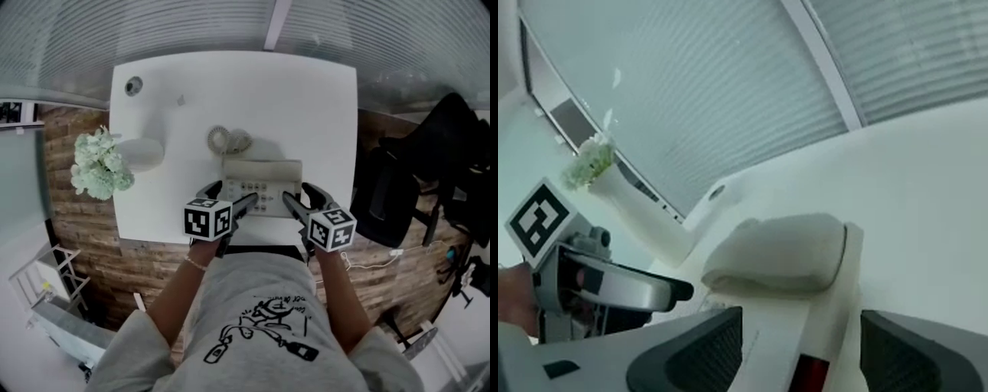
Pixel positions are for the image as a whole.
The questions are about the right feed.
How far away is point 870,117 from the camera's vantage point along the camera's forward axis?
1.170 ft

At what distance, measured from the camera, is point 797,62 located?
369 millimetres

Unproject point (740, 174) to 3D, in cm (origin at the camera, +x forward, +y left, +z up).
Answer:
(61.8, 0.9, 6.6)

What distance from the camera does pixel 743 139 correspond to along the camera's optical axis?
58.1 centimetres

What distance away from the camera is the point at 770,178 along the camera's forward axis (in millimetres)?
453

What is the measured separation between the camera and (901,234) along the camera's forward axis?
15.1 cm

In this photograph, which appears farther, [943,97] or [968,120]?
[943,97]

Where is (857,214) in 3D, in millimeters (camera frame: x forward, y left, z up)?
(210, -132, -21)

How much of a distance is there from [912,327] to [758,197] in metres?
0.37

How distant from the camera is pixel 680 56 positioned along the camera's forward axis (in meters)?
0.49

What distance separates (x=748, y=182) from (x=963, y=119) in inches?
18.23

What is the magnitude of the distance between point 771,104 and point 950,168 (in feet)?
1.31

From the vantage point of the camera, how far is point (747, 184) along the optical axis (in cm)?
51.5

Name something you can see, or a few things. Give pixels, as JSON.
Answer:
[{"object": "telephone", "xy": [787, 376]}]

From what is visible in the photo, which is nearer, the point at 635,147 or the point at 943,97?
the point at 943,97

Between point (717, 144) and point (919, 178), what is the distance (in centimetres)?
56.4

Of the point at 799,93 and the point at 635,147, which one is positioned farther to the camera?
the point at 635,147

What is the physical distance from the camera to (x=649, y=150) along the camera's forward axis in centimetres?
87.5
